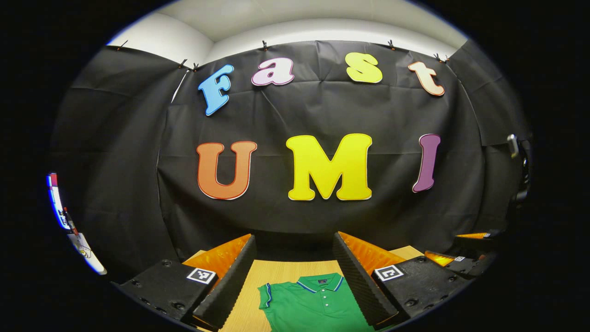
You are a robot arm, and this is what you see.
Q1. What depth would a depth sensor at the camera report for the spot at (x=408, y=238)?
A1. Roughly 50.8 cm

